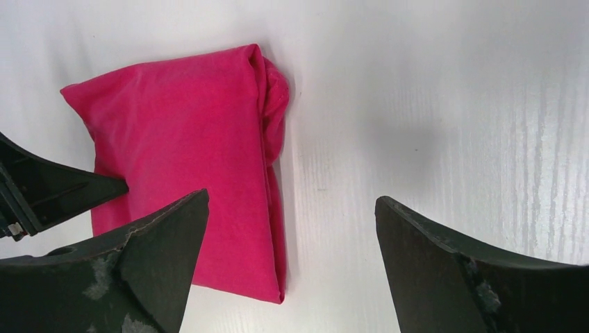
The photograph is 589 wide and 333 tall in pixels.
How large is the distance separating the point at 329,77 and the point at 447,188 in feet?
0.36

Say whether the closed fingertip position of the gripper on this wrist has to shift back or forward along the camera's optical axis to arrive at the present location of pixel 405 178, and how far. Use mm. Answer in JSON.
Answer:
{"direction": "forward", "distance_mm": 52}

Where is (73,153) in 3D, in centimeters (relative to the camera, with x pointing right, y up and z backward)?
(-28.5, 1.8, -38.1)

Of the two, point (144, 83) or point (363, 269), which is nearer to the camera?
point (363, 269)

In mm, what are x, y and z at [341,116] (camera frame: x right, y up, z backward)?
(32, 37, -214)

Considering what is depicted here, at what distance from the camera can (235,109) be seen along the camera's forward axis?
0.753ft

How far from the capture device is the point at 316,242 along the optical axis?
241mm

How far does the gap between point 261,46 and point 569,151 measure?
20.7 centimetres

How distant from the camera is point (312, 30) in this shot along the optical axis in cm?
21.2

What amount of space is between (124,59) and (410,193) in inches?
11.99

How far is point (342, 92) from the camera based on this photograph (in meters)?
0.21

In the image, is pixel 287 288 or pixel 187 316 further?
pixel 187 316

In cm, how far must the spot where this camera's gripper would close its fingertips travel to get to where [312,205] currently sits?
9.0

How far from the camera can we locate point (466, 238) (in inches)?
3.63

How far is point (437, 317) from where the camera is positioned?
85mm

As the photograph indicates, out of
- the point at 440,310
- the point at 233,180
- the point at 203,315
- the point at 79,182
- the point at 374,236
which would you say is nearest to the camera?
the point at 440,310

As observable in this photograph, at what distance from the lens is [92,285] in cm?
6.5

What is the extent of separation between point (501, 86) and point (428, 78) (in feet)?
0.13

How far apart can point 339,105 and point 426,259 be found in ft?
0.46

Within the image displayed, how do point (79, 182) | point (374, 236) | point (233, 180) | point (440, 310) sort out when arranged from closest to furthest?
point (440, 310), point (374, 236), point (233, 180), point (79, 182)

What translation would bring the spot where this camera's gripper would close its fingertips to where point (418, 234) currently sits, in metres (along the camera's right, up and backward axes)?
(0.043, -0.005, 0.052)

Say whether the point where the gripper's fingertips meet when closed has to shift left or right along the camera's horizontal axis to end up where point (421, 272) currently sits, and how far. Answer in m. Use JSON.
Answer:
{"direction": "right", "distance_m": 0.043}

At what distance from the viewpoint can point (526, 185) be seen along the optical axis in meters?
0.17

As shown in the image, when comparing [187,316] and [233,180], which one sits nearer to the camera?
[233,180]

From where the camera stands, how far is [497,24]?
0.540 ft

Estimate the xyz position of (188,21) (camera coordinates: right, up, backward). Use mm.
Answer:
(-94, 129, -261)

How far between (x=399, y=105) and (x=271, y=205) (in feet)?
0.41
